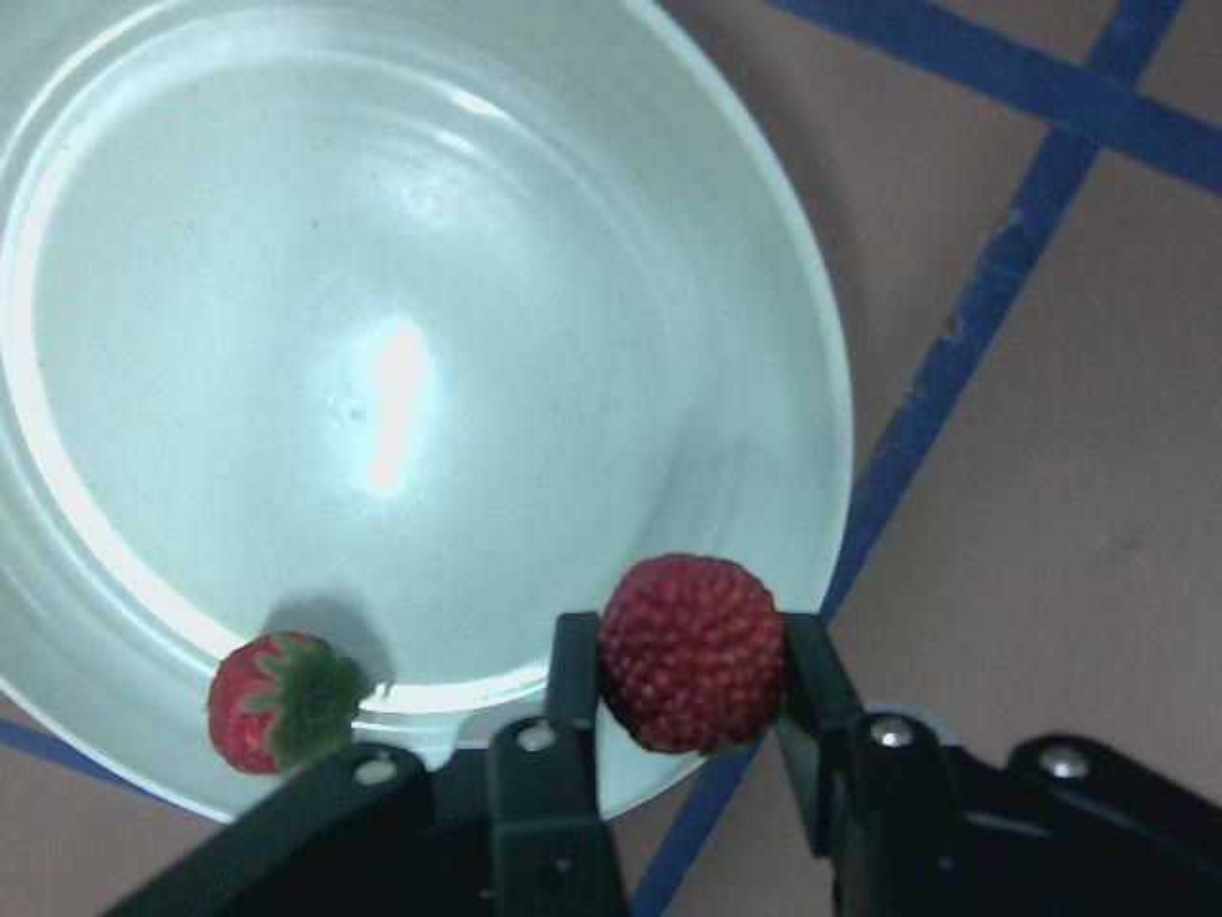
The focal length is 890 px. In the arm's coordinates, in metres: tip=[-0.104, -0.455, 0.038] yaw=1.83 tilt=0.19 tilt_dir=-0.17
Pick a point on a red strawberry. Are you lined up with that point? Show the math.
Red strawberry: at (694, 650)
Spot straight below the gripper: (696, 572)
Offset right in the picture ≈ 0.001 m
Offset up in the picture ≈ 0.022 m (measured in the arm's xy plane; from this camera angle, the point appears below the landing spot)
Picture right, in the arm's axes = (cos(yaw), sin(yaw)) = (cos(1.83), sin(1.83)) = (-0.256, 0.967)
Picture up, in the arm's axes = (-sin(yaw), cos(yaw)) = (-0.967, -0.256)
Move = offset right * picture right + offset up * picture up = 0.001 * (-0.256, 0.967) + 0.022 * (-0.967, -0.256) = (-0.022, -0.005) m
Target = tip + move = (-0.104, -0.455) + (-0.022, -0.005) = (-0.126, -0.460) m
Distance to move = sqrt((-0.022)^2 + (-0.005)^2) = 0.023 m
Lined up (within 0.02 m)? 0.023 >= 0.02, so no
